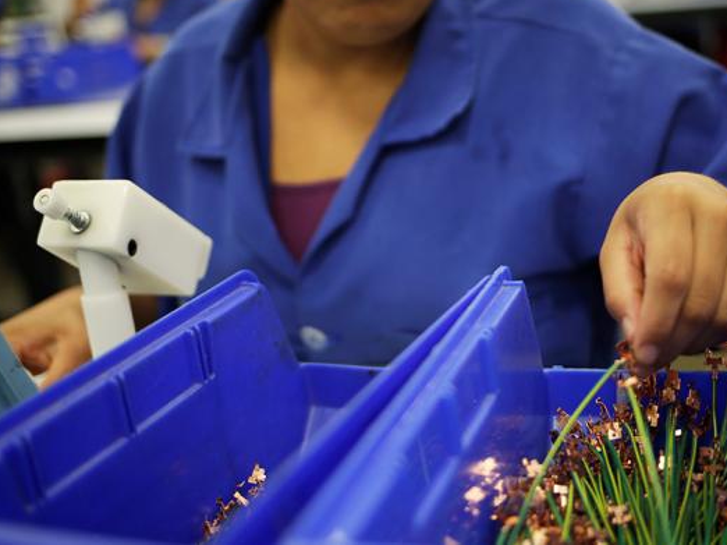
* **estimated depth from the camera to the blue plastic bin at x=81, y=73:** 11.9 ft
